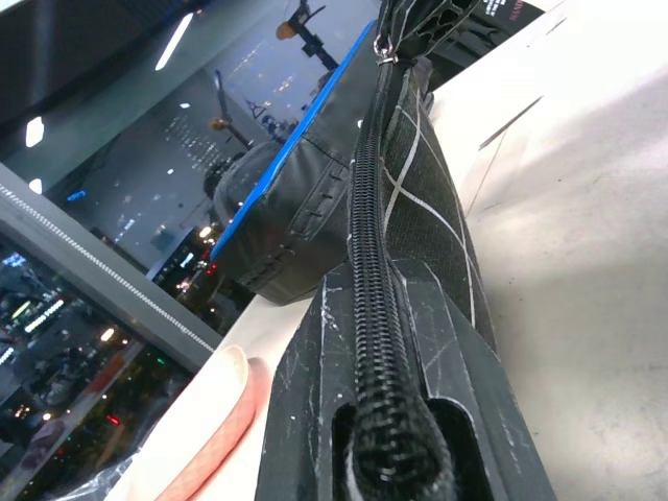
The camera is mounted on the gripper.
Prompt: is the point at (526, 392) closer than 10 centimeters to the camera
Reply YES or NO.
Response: NO

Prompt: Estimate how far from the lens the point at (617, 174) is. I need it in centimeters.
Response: around 21.8 centimeters

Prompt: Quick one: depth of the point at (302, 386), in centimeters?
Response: around 6.3 centimeters

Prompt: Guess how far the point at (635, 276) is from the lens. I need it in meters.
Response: around 0.168 meters

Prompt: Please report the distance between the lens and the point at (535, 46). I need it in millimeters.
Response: around 476 millimeters

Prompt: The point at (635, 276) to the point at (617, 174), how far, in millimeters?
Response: around 77 millimeters

